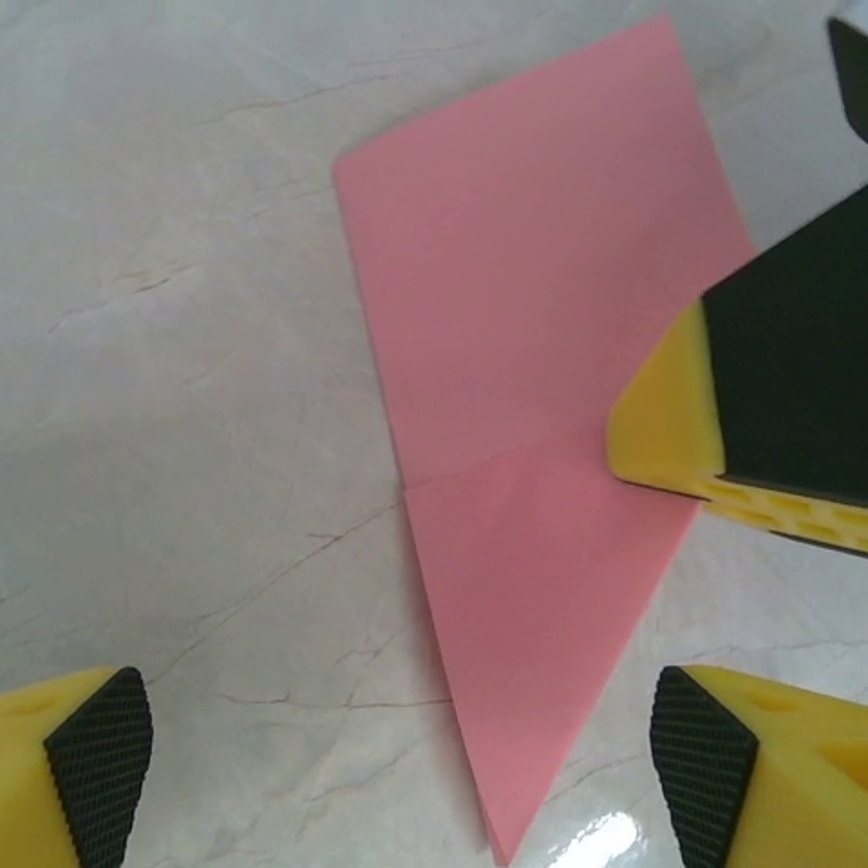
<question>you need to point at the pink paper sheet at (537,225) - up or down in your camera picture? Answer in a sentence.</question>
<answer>Move the hand up.</answer>
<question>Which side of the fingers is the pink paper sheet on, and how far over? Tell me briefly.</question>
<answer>Something like 0.044 metres to the right.</answer>
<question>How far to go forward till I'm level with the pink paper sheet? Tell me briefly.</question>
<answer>The pink paper sheet: 0.157 metres.</answer>
